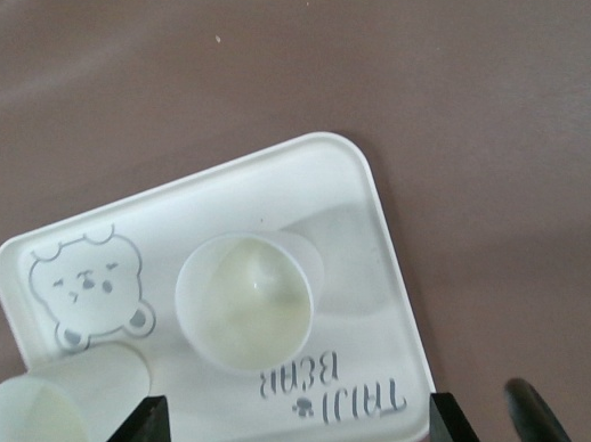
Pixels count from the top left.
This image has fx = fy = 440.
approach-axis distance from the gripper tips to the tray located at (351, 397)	15 centimetres
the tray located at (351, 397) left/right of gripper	Right
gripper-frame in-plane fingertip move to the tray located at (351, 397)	Right: 3 centimetres, down: 7 centimetres
